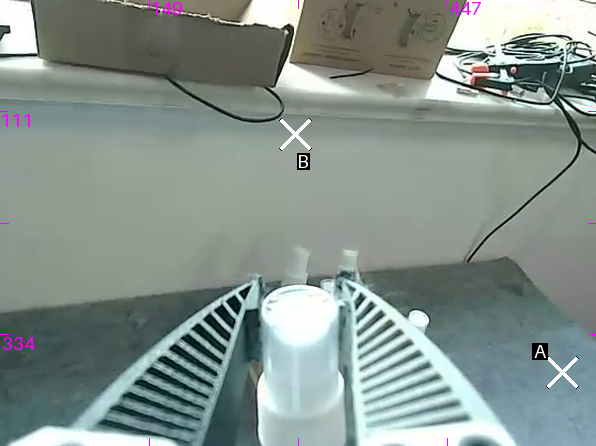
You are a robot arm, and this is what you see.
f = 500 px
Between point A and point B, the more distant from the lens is point A.
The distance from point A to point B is 431 mm.
